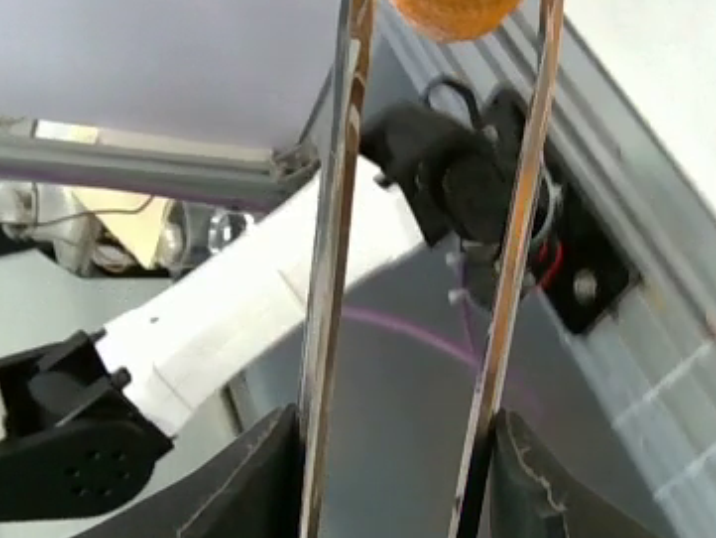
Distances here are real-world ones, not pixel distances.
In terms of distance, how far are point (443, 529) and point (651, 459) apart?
0.761 feet

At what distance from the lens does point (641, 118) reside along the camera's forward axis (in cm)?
50.0

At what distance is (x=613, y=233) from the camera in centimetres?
51.0

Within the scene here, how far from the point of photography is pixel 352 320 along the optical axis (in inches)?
30.70

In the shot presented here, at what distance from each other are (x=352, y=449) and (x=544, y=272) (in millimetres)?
321

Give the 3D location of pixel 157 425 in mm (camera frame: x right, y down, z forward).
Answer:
(-111, 88, 437)

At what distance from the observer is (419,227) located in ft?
1.56

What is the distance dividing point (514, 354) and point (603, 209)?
0.441ft

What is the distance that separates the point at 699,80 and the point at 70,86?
53.1 centimetres

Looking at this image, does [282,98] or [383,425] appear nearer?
[383,425]

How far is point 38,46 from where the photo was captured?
68.8 cm

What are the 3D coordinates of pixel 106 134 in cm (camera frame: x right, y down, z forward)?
(-23.8, -12.7, 77.6)

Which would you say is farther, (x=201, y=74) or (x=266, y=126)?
(x=266, y=126)

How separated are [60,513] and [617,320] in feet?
1.17

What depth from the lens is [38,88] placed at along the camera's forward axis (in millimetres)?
717

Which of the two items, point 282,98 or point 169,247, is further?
point 169,247

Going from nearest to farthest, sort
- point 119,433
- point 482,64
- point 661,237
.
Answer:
point 119,433 < point 661,237 < point 482,64

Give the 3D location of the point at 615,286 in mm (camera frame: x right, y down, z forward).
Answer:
(170, 12, 501)

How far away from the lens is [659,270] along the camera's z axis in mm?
483

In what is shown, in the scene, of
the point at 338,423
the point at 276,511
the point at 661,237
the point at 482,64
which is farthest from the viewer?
the point at 338,423

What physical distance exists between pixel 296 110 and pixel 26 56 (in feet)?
0.86

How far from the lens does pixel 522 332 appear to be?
0.58 m

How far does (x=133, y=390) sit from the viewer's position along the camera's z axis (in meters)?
0.43
